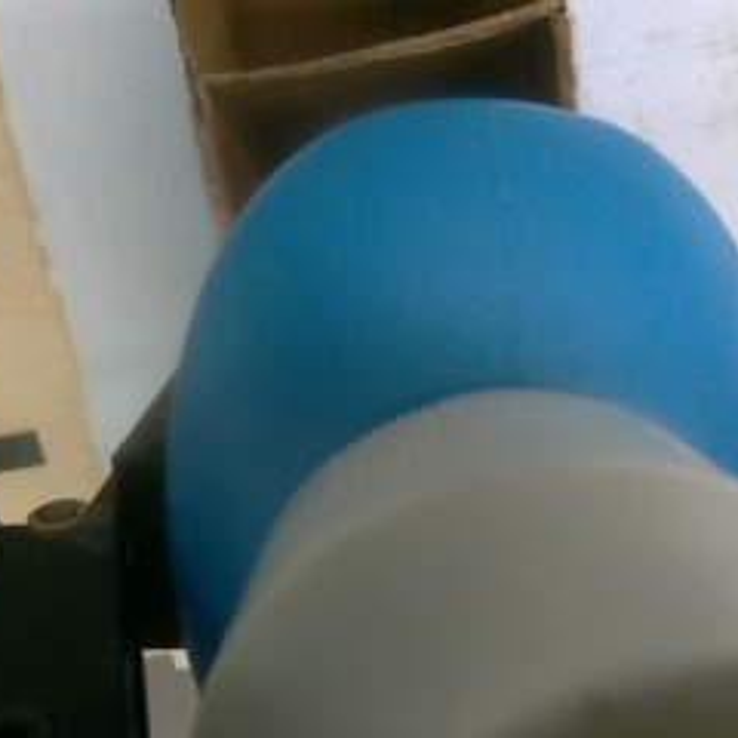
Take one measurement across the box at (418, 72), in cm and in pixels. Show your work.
True size ~ 9.9 cm
Endpoints: (196, 116), (570, 43)
Apparent size = sqrt((570 - 196)**2 + (116 - 43)**2) = 381 px
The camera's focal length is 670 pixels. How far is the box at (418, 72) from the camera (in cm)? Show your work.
Depth = focal length * true size / apparent size = 670 * 9.9 / 381 = 17.4 cm
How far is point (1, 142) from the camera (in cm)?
34.4
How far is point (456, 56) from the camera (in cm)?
18.5
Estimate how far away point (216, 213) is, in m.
0.180
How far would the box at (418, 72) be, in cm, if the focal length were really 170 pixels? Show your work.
Depth = focal length * true size / apparent size = 170 * 9.9 / 381 = 4.4 cm
